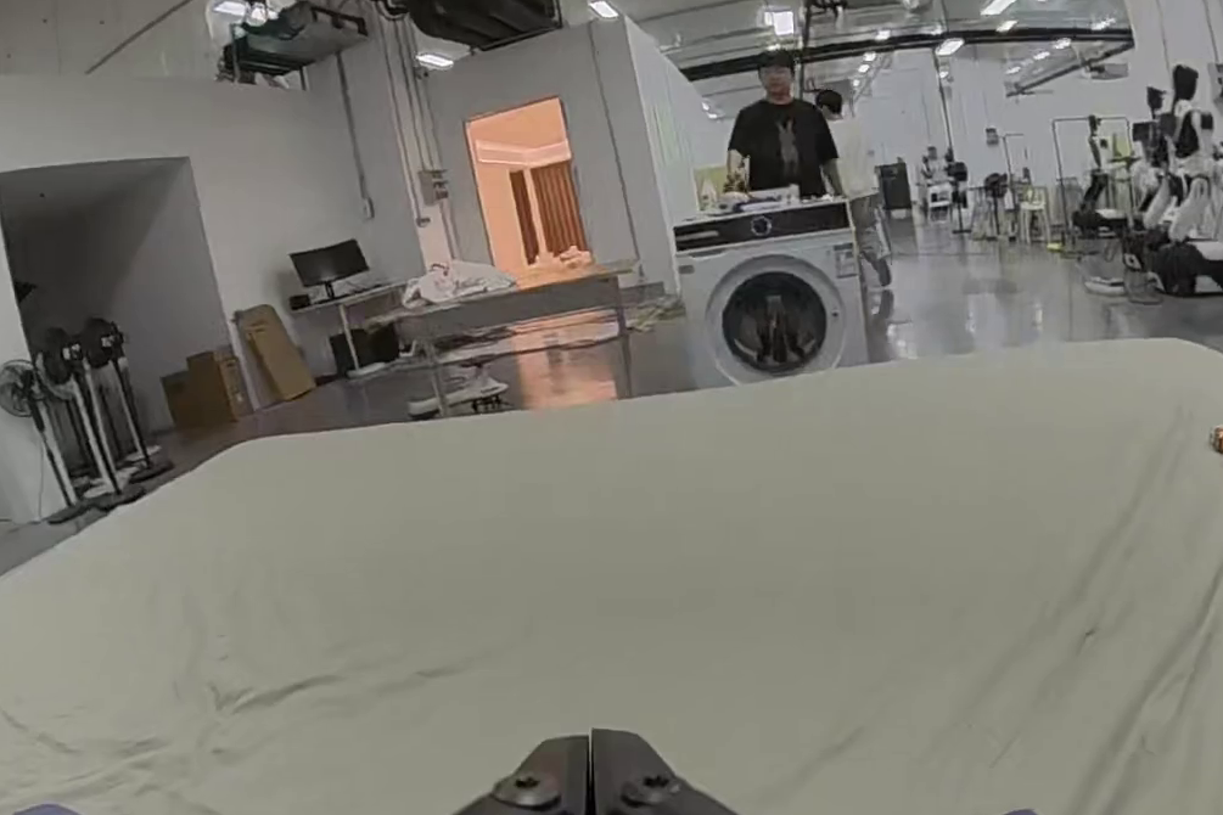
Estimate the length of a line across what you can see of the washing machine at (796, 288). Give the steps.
True size ~ 59.4 cm
Opposite edges: (684, 305), (859, 279)
Apparent size = sqrt((859 - 684)**2 + (305 - 279)**2) = 177 px
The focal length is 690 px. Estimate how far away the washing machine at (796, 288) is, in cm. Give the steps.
Depth = focal length * true size / apparent size = 690 * 59.4 / 177 = 231.6 cm
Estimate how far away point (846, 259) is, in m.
2.103
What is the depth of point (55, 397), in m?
3.525
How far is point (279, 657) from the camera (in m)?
0.582
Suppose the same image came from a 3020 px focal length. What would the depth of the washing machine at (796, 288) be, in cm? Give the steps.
Depth = focal length * true size / apparent size = 3020 * 59.4 / 177 = 1013.5 cm
